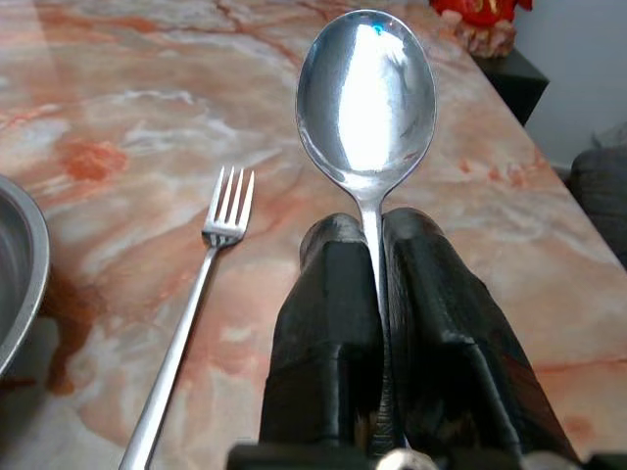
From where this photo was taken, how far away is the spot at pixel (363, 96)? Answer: 4.6 inches.
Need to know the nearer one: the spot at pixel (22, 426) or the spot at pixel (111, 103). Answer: The spot at pixel (22, 426).
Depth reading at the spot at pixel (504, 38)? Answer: 42.8 inches.
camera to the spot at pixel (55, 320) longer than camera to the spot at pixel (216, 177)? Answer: No.
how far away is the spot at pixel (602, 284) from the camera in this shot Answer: 9.5 inches.
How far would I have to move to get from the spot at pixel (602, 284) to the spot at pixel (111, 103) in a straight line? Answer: 14.8 inches.
